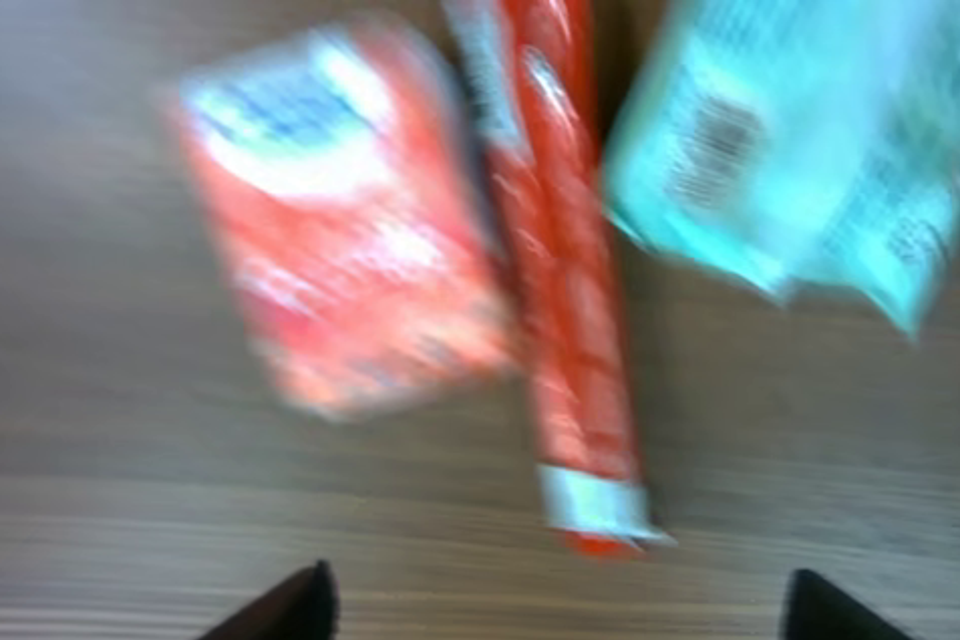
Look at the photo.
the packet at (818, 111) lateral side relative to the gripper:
right
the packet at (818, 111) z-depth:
13.5 centimeters
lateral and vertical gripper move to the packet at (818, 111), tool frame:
right: 5.3 centimeters / up: 6.2 centimeters
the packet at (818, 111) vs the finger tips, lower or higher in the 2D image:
higher
